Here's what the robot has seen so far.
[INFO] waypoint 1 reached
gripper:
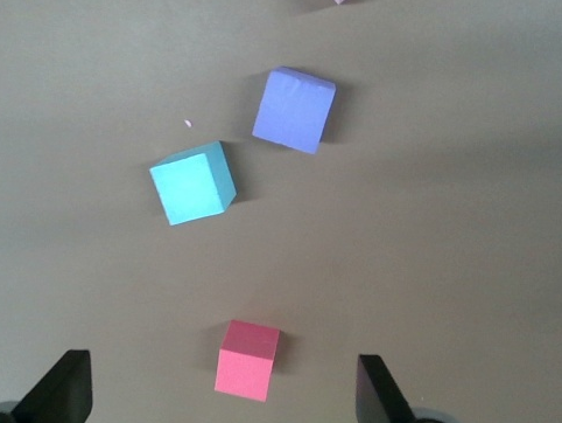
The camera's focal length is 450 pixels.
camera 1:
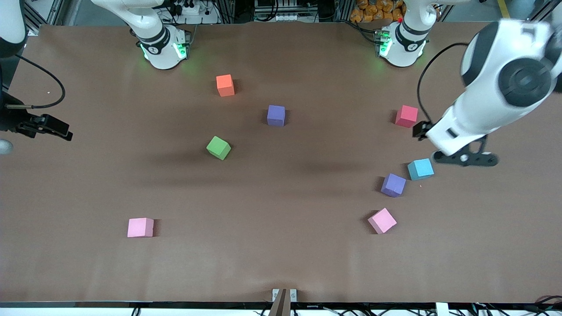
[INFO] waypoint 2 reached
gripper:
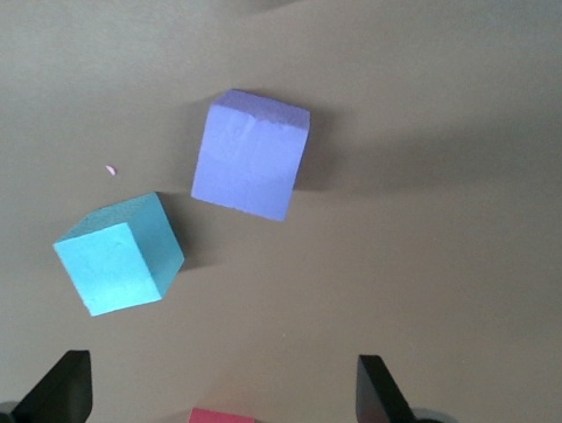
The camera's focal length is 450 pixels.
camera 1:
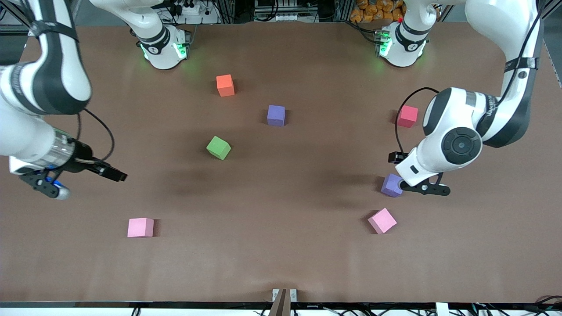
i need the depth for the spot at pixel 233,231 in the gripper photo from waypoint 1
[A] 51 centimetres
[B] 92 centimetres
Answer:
[A] 51 centimetres
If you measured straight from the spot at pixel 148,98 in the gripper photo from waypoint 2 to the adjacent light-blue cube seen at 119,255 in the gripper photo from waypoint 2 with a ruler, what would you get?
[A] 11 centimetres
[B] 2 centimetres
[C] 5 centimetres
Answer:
[A] 11 centimetres
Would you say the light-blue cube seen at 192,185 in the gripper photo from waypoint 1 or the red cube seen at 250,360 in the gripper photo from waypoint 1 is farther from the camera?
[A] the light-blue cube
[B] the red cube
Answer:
[B] the red cube
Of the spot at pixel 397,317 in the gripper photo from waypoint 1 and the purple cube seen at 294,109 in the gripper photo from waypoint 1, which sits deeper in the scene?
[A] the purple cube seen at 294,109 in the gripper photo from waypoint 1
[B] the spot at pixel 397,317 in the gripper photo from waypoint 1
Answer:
[B] the spot at pixel 397,317 in the gripper photo from waypoint 1
